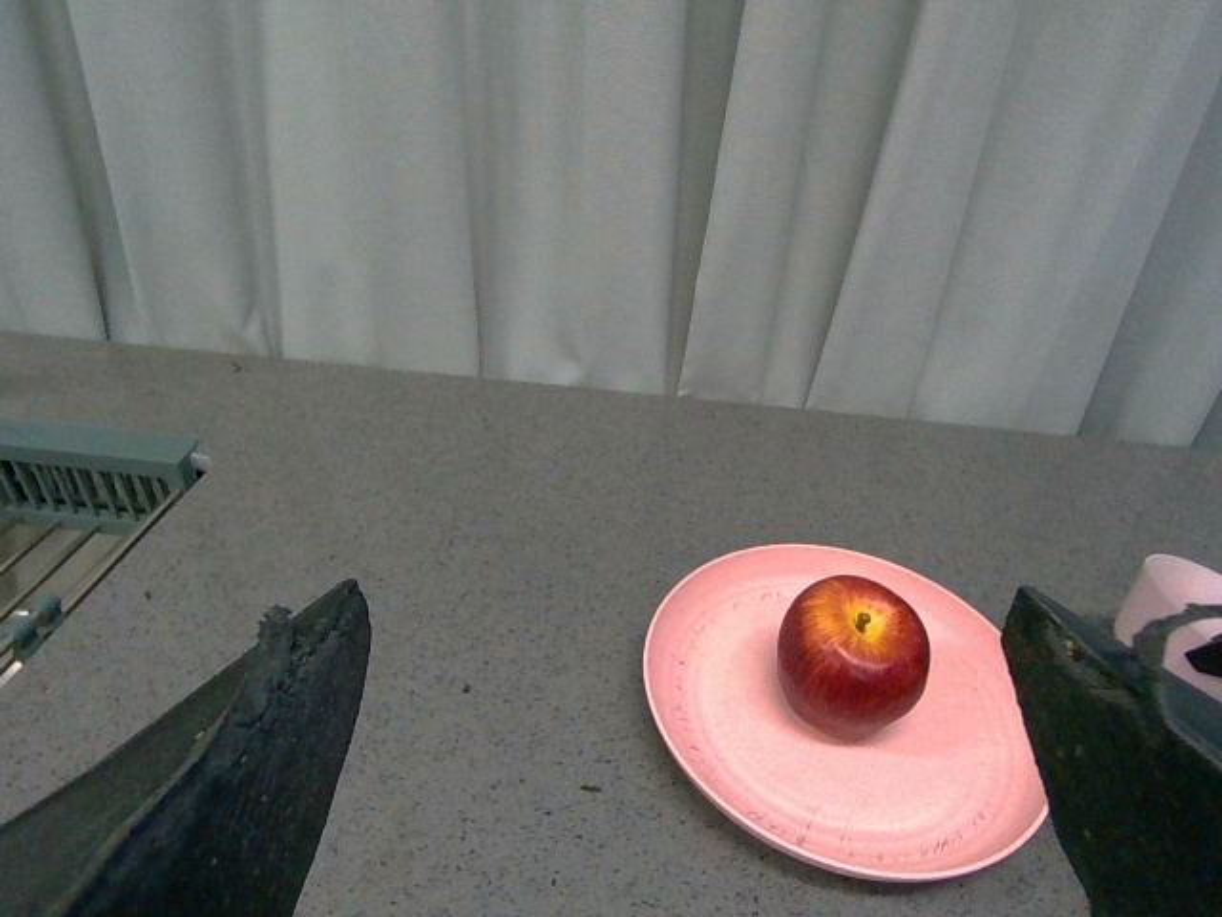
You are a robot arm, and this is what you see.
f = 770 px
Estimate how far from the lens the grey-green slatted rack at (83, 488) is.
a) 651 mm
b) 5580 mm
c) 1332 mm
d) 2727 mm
a) 651 mm
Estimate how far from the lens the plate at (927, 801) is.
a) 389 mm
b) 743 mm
a) 389 mm
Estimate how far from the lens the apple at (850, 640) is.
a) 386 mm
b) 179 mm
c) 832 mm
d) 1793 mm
a) 386 mm
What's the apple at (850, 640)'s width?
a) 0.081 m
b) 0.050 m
a) 0.081 m
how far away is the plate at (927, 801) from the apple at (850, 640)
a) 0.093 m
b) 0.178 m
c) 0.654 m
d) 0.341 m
a) 0.093 m
